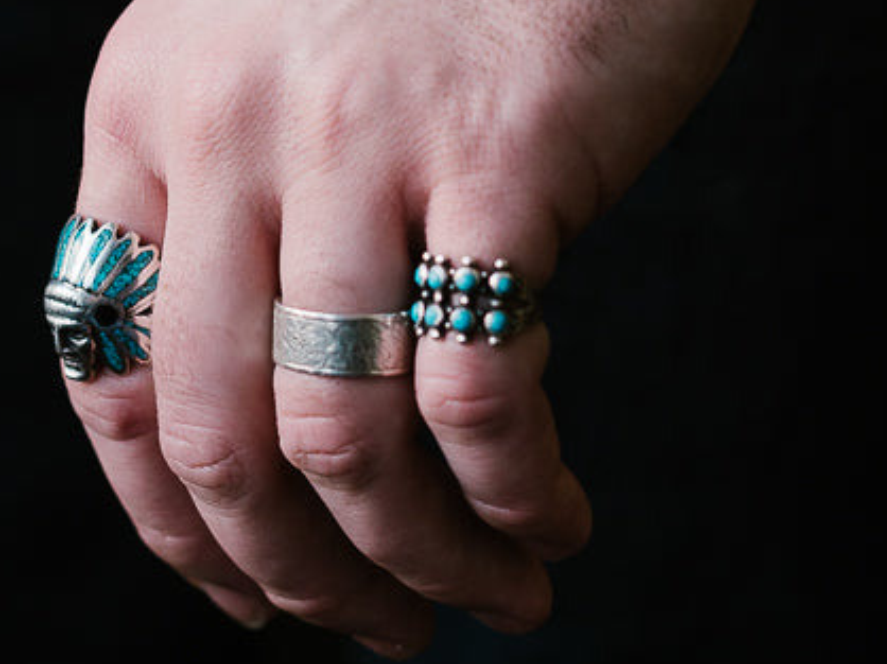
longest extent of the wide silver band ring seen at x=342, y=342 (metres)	0.023
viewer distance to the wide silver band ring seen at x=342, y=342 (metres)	0.343
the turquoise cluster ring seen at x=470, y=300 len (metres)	0.019
